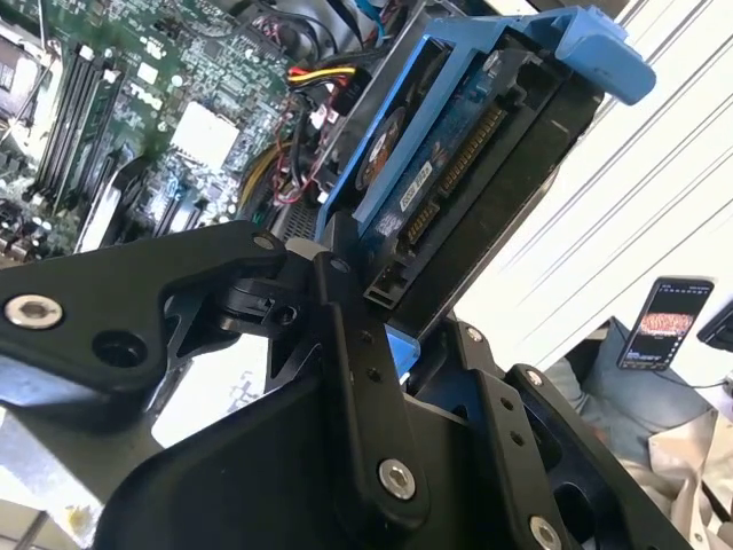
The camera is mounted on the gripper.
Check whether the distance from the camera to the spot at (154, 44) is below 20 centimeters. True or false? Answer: false
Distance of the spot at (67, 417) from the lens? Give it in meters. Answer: 0.062 meters
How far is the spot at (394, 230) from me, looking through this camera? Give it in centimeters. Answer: 11.8 centimeters
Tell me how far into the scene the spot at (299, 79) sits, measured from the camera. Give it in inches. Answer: 8.6 inches
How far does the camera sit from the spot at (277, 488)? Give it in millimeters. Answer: 62 millimeters
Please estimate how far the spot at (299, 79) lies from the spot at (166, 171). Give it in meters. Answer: 0.235 meters
